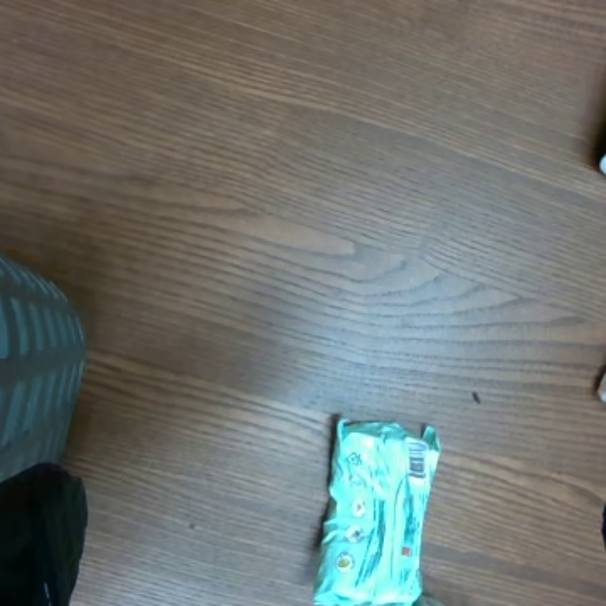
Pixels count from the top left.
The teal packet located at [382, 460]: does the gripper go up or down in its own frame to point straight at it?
The gripper should go down.
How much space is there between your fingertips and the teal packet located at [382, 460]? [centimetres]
The gap is 28.6 cm.
